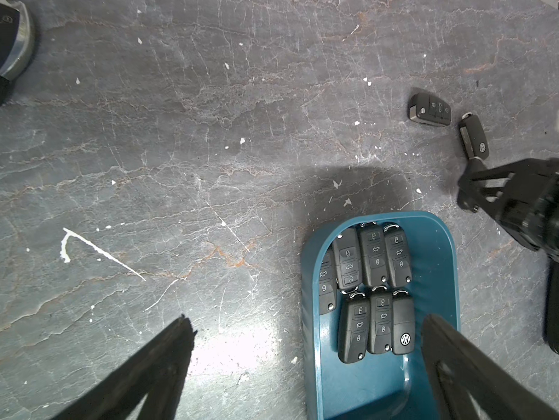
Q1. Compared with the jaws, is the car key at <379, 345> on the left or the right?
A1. right

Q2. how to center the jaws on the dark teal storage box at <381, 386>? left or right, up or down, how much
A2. right 90 mm / down 230 mm

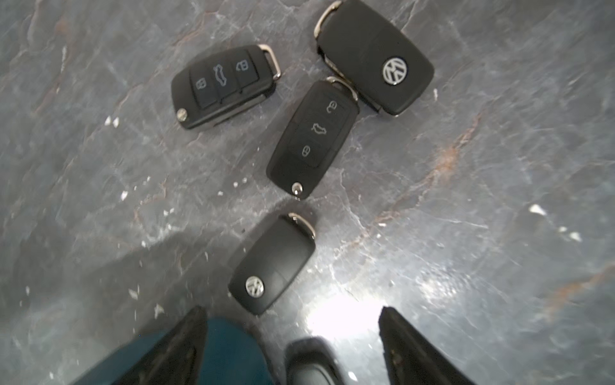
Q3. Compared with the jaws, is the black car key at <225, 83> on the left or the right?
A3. left

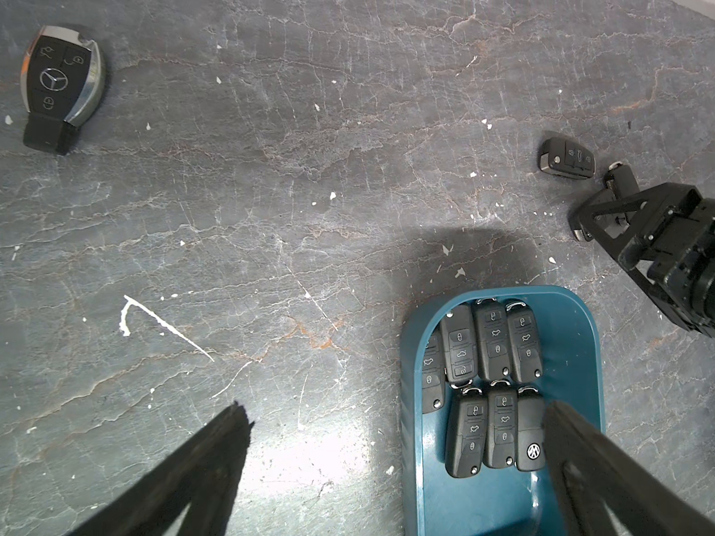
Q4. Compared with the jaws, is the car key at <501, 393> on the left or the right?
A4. right

